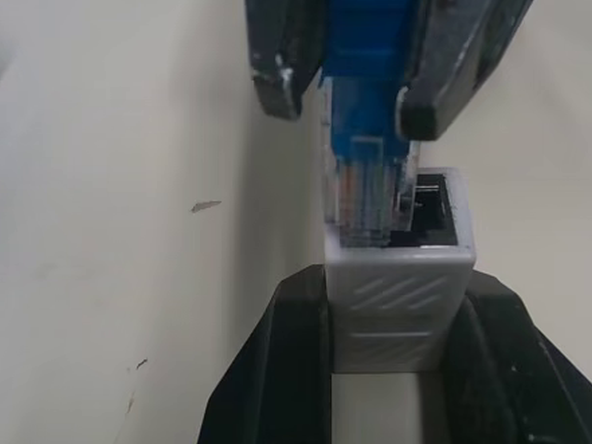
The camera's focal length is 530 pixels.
Next: depth of the spot at pixel (279, 250) minus depth of the spot at pixel (360, 132). Answer: approximately 0.048 metres
The spot at pixel (273, 374) from the spot at pixel (97, 369), distance? Answer: approximately 0.047 metres
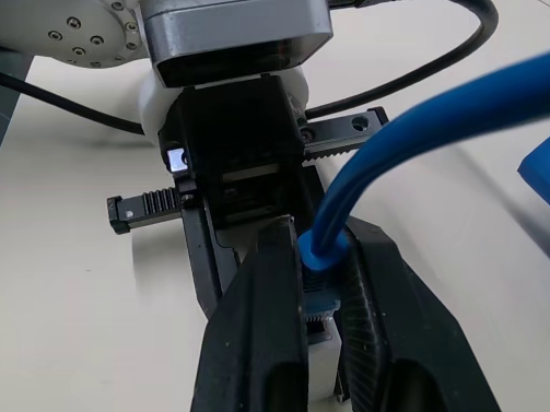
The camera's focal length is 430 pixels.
The spot at pixel (197, 119) from the spot at pixel (260, 203), distance? Answer: approximately 0.035 metres
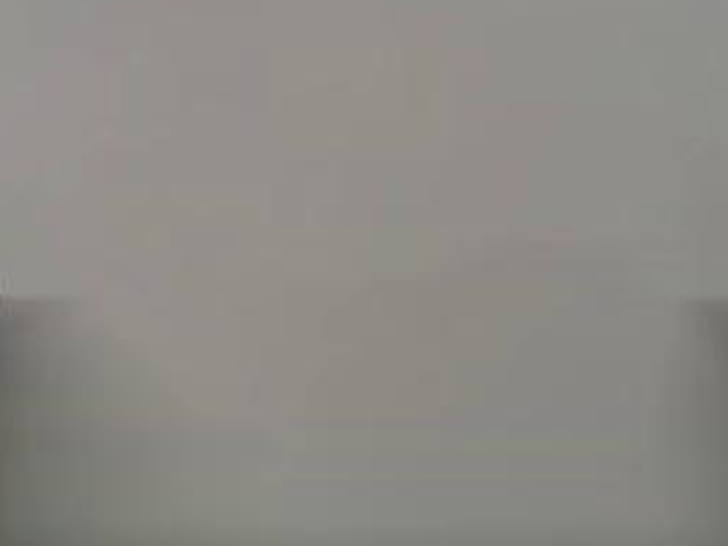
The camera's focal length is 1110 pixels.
The spot at pixel (29, 435) from the spot at pixel (525, 343), distance? Answer: approximately 0.047 metres
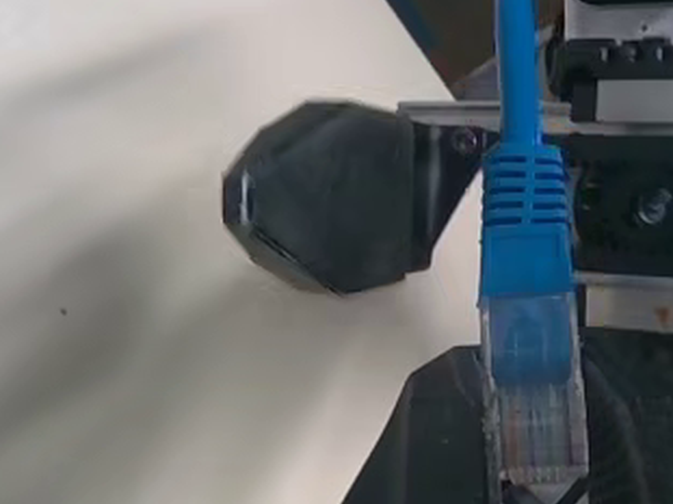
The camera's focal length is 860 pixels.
The spot at pixel (552, 425) from the spot at pixel (648, 226), distance? Answer: approximately 0.097 metres
